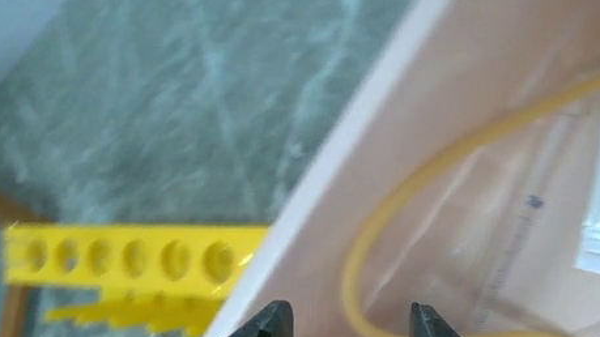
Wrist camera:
Teleop check — nudging the hand 23 cm forward, would it still be short of the yellow hose?
no

Is the gripper more to the left than the yellow hose is?
yes

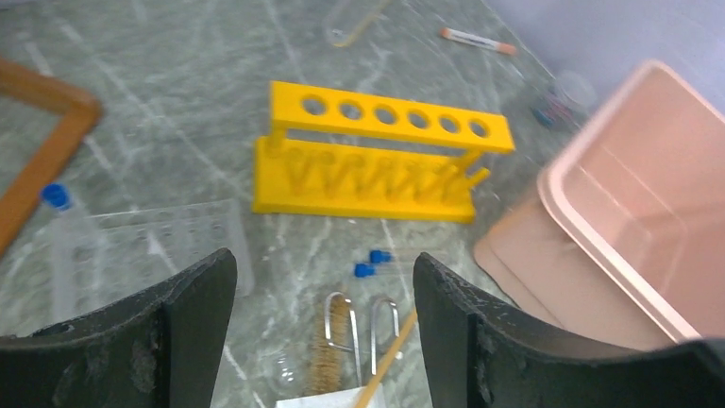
Teleop check — nudging the hand 10 cm forward, would it still be short of the yellow rack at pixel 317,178?
yes

Is the gripper more to the left than the pale pink bin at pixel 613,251 is?
yes

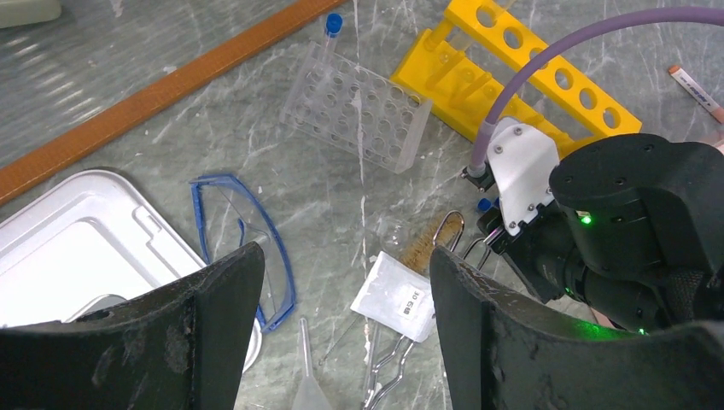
Is the gripper more to the left than the blue cap at pixel 333,26 is?
no

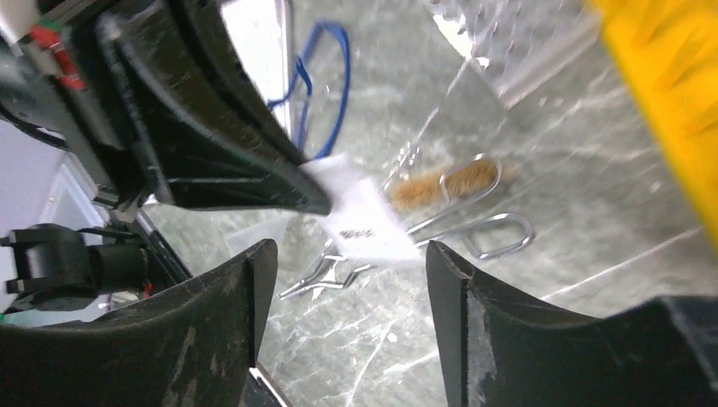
Is the gripper more to the left than the tan brush is?
yes

